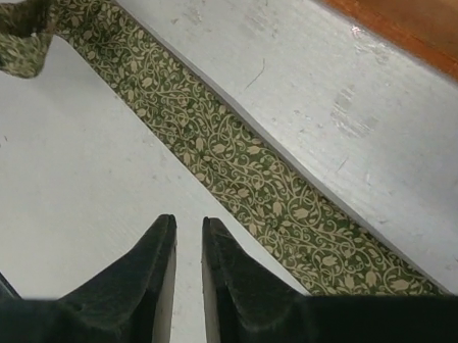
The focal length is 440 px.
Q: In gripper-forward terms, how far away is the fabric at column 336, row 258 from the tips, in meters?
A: 0.034m
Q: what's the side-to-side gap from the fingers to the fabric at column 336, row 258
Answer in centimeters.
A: right: 7.8cm
